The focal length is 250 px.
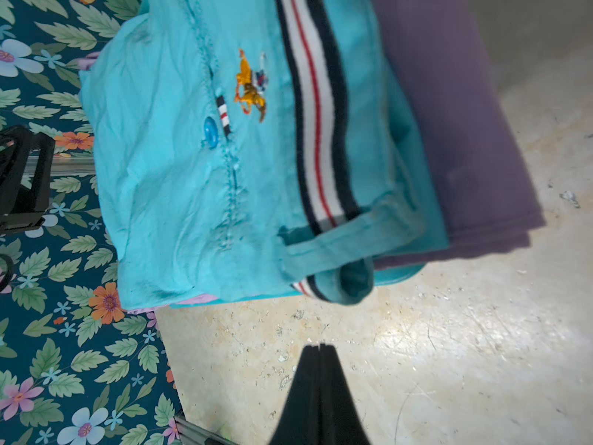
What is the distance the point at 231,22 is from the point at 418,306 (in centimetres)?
23.1

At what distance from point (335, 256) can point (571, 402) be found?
0.216 meters

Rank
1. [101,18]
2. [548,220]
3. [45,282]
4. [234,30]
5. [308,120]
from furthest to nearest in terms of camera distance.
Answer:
[45,282], [101,18], [548,220], [234,30], [308,120]

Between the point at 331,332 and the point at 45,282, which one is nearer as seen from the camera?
the point at 331,332

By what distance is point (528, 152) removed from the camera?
5.97 inches

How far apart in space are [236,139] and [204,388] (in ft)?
1.962

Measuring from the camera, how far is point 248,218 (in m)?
0.124

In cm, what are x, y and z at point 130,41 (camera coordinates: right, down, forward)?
(-14.3, -14.5, 21.8)

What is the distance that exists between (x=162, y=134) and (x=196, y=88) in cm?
6.5

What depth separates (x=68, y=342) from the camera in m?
0.663

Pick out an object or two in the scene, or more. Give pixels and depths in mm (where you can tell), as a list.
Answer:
- lilac pants [447, 115]
- bare table [447, 347]: 204 mm

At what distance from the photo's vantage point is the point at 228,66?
0.442ft

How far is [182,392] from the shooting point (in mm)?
660

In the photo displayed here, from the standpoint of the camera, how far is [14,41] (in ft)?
1.387

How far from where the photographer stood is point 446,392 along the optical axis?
211 millimetres

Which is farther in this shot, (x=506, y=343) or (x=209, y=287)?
(x=506, y=343)

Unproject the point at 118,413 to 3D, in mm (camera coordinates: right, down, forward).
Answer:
(-473, 473, 685)

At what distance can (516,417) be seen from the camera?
18.0cm
